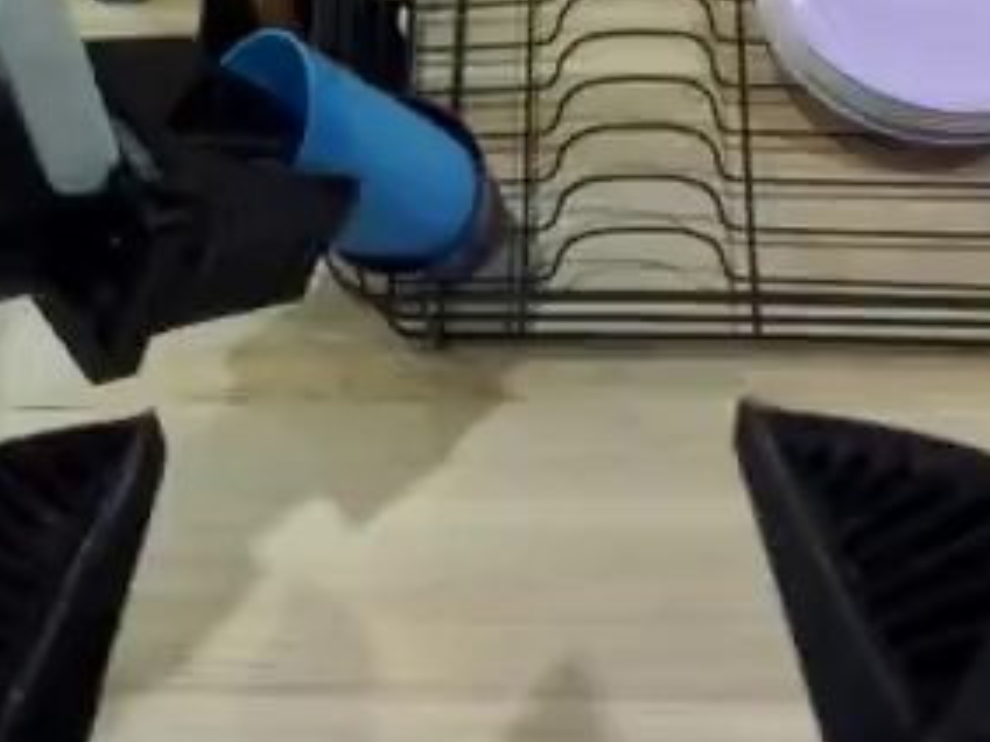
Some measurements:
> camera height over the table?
roughly 57.9cm
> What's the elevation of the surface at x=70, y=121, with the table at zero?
roughly 31.6cm
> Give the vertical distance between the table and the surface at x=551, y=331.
roughly 0.0cm
